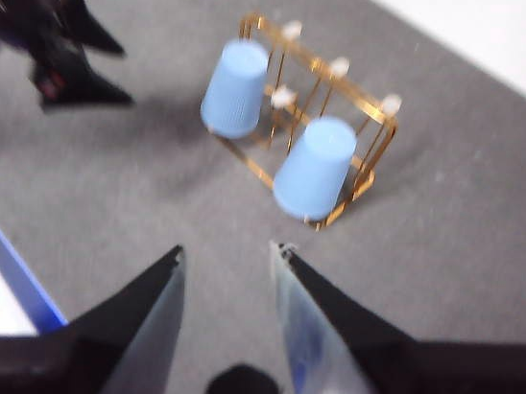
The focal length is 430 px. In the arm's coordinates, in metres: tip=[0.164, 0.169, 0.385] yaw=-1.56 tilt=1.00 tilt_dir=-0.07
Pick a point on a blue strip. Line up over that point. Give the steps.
Blue strip: pixel (14, 266)
Where the gripper would land: below the image
Error right in the image ≈ -0.200 m
Error up in the image ≈ 0.141 m
Image right, in the arm's axes = (cos(yaw), sin(yaw)) = (cos(-1.56), sin(-1.56)) = (0.011, -1.000)
Image up, in the arm's axes = (-sin(yaw), cos(yaw)) = (1.000, 0.011)
Move = error right × image right + error up × image up = -0.200 × (0.011, -1.000) + 0.141 × (1.000, 0.011) = (0.139, 0.202) m
Goal = tip + move = (0.164, 0.169) + (0.139, 0.202) = (0.303, 0.371) m
Distance to move = √(0.139² + 0.202²) = 0.245 m
Lined up to begin with (within 0.02 m)? 0.245 ≥ 0.02, so no
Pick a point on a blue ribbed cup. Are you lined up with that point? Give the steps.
Blue ribbed cup: pixel (230, 108)
Where the gripper would land: below the image
Error right in the image ≈ 0.028 m
Error up in the image ≈ 0.315 m
Image right, in the arm's axes = (cos(yaw), sin(yaw)) = (cos(-1.56), sin(-1.56)) = (0.011, -1.000)
Image up, in the arm's axes = (-sin(yaw), cos(yaw)) = (1.000, 0.011)
Move = error right × image right + error up × image up = 0.028 × (0.011, -1.000) + 0.315 × (1.000, 0.011) = (0.315, -0.025) m
Goal = tip + move = (0.164, 0.169) + (0.315, -0.025) = (0.479, 0.144) m
Distance to move = √(0.315² + (-0.025)²) = 0.316 m
Lined up (within 0.02 m)? 0.316 ≥ 0.02, so no
